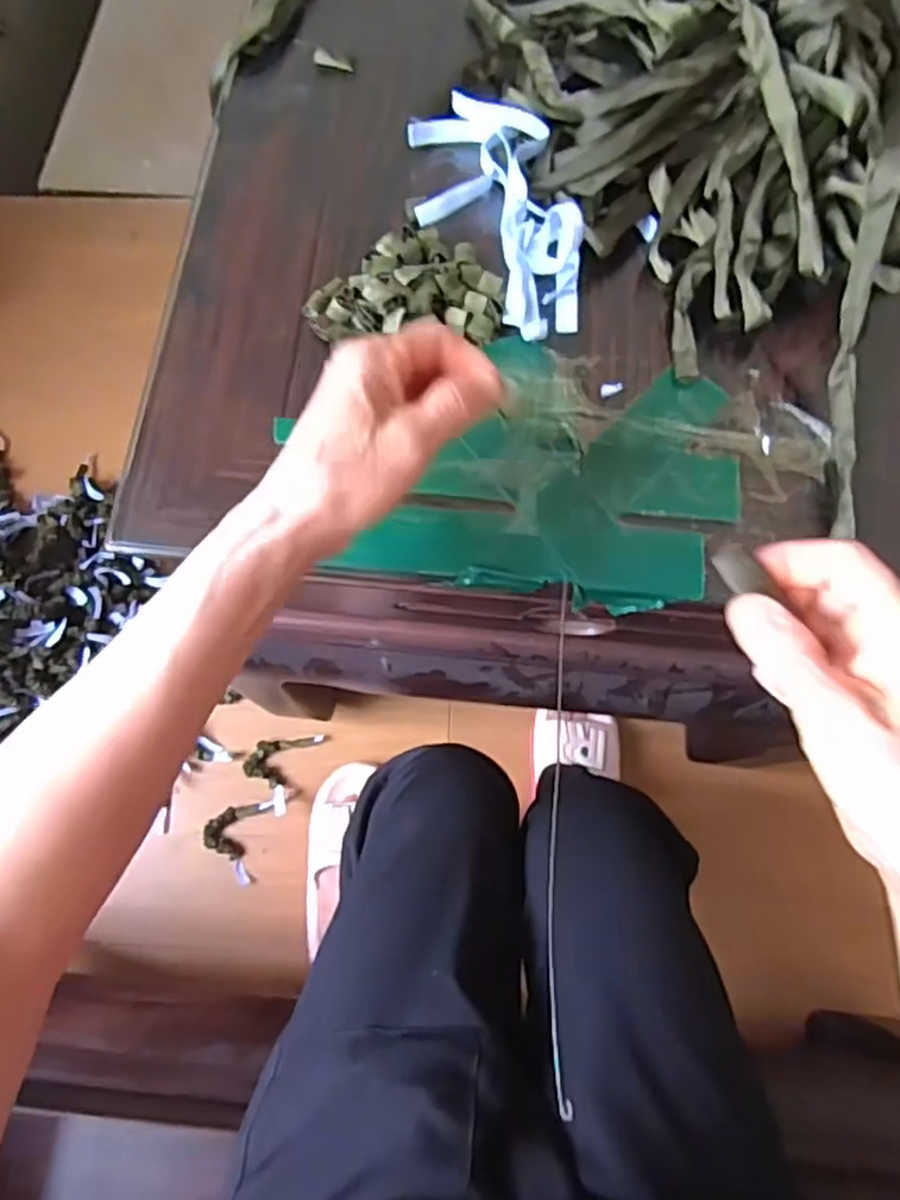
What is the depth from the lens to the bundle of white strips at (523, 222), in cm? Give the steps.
Edge pixels: (454, 90), (550, 335)
Actual size parallel to the image plane: about 16.9 cm
Size in the image = sqrt((550 - 454)^2 + (335 - 90)^2) = 263 px
Focal length: about 730 px
Depth = focal length * actual size / size in the image = 730 * 16.9 / 263 = 46.9 cm
